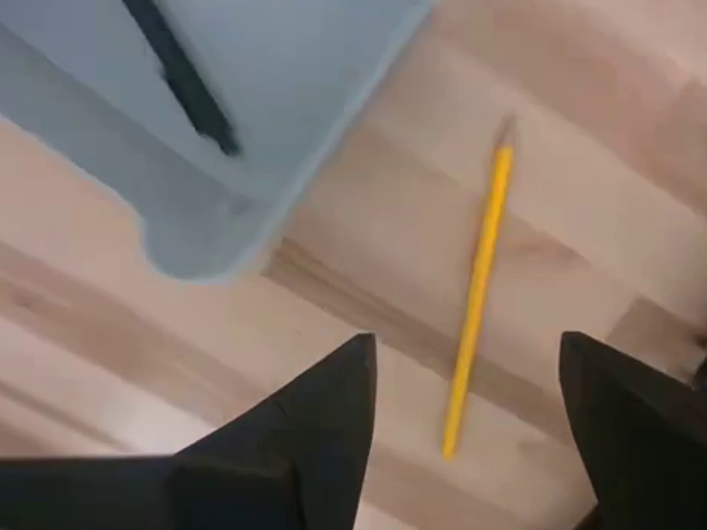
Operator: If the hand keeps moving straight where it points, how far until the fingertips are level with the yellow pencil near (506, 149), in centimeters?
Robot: 12.0
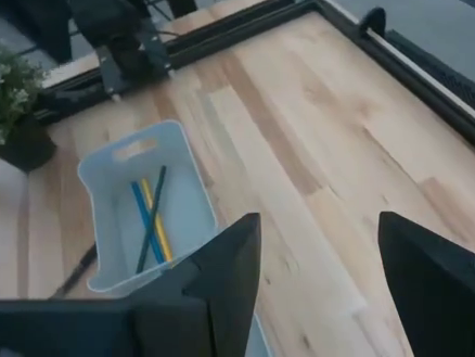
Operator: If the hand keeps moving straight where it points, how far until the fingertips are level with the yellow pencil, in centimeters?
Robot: 35.8
